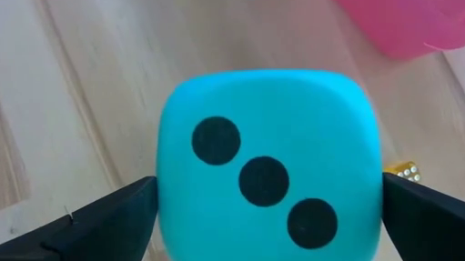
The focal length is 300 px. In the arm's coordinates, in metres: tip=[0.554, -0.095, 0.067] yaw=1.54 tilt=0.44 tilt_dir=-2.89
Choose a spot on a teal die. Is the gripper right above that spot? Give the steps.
Teal die: at (268, 179)
Spot straight below the gripper: (273, 190)
Gap right in the picture ≈ -0.001 m
Gap up in the picture ≈ 0.005 m
Picture right, in the arm's axes = (cos(yaw), sin(yaw)) = (cos(1.54), sin(1.54)) = (0.031, 1.000)
Picture up, in the arm's axes = (-sin(yaw), cos(yaw)) = (-1.000, 0.031)
Move = gap right × picture right + gap up × picture up = -0.001 × (0.031, 1.000) + 0.005 × (-1.000, 0.031) = (-0.005, -0.001) m
Goal = tip + move = (0.554, -0.095) + (-0.005, -0.001) = (0.549, -0.096) m
Distance to move = √((-0.005)² + (-0.001)²) = 0.005 m
Lined up (within 0.02 m)? 0.005 < 0.02, so yes
